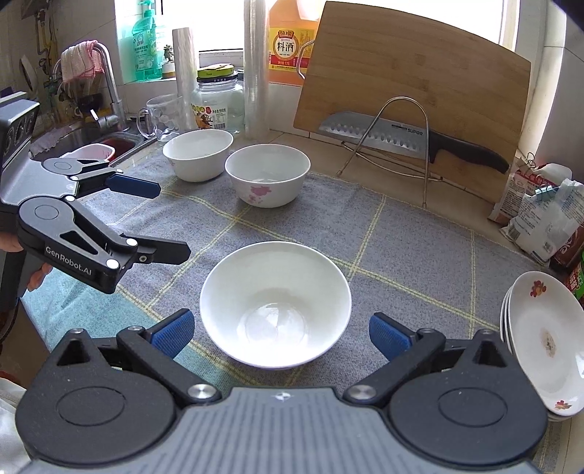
- What's the z-distance of the mat @ <401, 233> from the camera? Round it.
- Maybe 33 cm.
- I want to know how far the flowered bowl @ <267, 175> is from the camera. Round it.
- Looks like 38 cm.
- Depth estimate for the bottle @ <289, 39>, please. Round it.
- It's about 40 cm away.
- How much farther from the camera is the jar @ <216, 104> than the surface at <237, 259>? Round it.
- The gap is 23 cm.
- Estimate how far from the lens the cutting board @ <412, 91> is. Round it.
- About 32 cm.
